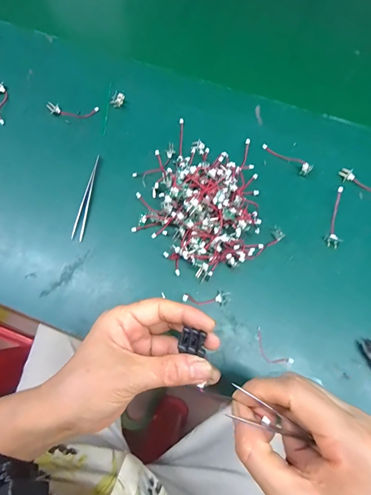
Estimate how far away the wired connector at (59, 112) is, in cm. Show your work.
Opposite edges: (46, 106), (98, 111)
Real span ≈ 6.4 cm
Span in pixels = √((98 − 46)² + (111 − 106)²) = 52 px
Focal length ≈ 300 px
Depth = focal length × real span ÷ span in pixels = 300 × 6.4 ÷ 52 = 36.9 cm
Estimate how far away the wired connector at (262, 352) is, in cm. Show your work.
Opposite edges: (257, 329), (293, 363)
Real span ≈ 4.9 cm
Span in pixels = √((293 − 257)² + (363 − 329)²) = 50 px
Depth = focal length × real span ÷ span in pixels = 300 × 4.9 ÷ 50 = 29.4 cm
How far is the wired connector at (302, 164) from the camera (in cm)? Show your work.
Opposite edges: (264, 143), (308, 174)
Real span ≈ 6.3 cm
Span in pixels = √((308 − 264)² + (174 − 143)²) = 54 px
Depth = focal length × real span ÷ span in pixels = 300 × 6.3 ÷ 54 = 35.0 cm
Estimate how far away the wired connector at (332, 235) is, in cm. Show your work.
Opposite edges: (343, 186), (327, 246)
Real span ≈ 6.8 cm
Span in pixels = √((343 − 327)² + (246 − 186)²) = 62 px
Depth = focal length × real span ÷ span in pixels = 300 × 6.8 ÷ 62 = 32.9 cm
